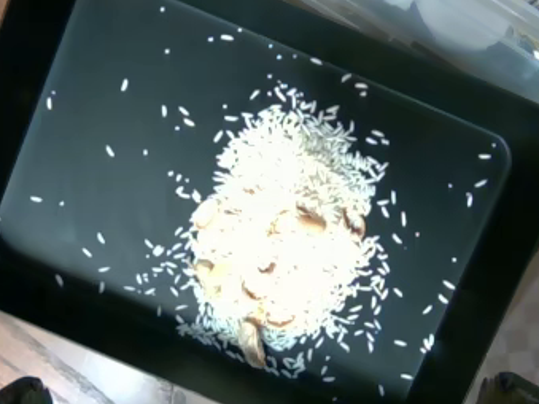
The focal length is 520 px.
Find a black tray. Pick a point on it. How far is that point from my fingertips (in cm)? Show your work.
Where the fingertips would meet: at (256, 403), depth ≈ 9.5 cm
Black tray: at (115, 3), depth ≈ 27.5 cm
Ahead = object depth - fingertip depth = 27.5 - 9.5 = 18.0 cm
Right of the fingertips ≈ -7.7 cm
Down from the fingertips ≈ -15.0 cm
Total distance = √(ahead² + right² + down²) = √(18.0² + (-7.7)² + (-15.0)²) = 24.7 cm
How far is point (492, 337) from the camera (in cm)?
24.7
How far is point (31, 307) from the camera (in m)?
0.266
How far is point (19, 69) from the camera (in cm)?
26.1
